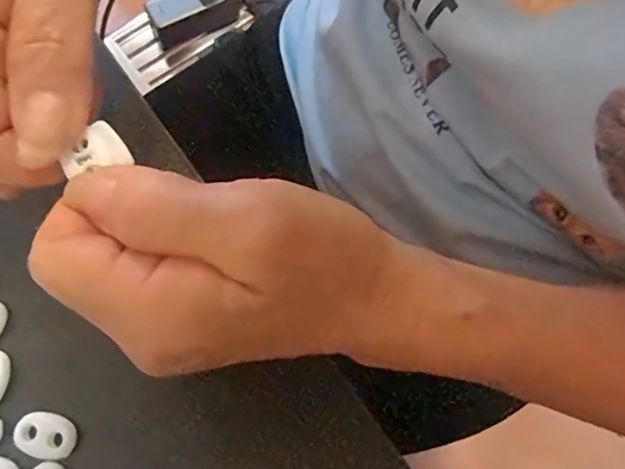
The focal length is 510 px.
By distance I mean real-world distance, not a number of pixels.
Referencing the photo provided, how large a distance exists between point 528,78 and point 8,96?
0.596 ft

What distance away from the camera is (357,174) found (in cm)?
30.4

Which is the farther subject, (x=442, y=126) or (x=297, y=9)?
(x=297, y=9)

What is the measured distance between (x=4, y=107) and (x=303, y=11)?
0.302 m

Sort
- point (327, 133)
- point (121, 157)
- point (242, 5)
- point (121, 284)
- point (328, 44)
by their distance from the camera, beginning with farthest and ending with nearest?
1. point (242, 5)
2. point (327, 133)
3. point (328, 44)
4. point (121, 157)
5. point (121, 284)

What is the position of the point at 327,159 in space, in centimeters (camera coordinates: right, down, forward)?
(0.9, -4.8, 33.1)

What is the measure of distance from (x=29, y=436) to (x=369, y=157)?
21.2 centimetres

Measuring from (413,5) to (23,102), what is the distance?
16.9 cm

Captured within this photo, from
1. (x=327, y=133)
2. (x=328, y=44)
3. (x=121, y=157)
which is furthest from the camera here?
(x=327, y=133)

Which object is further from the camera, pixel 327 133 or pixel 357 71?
pixel 327 133

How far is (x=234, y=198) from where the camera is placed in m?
0.134

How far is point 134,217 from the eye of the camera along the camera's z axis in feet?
0.441

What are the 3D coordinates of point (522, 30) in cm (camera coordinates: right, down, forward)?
(7.8, -7.6, 19.9)

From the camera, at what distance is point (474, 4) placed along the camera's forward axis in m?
0.209

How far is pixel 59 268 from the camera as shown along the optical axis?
0.134 metres

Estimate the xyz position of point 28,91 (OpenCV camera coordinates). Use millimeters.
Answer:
(-79, -40, 139)

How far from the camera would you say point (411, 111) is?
0.277 meters

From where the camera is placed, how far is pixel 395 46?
0.293 m

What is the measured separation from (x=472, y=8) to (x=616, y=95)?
68 mm

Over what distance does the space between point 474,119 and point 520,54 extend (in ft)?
0.179

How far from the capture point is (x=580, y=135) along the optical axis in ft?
0.645

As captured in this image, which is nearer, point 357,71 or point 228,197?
point 228,197

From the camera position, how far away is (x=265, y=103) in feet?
2.595
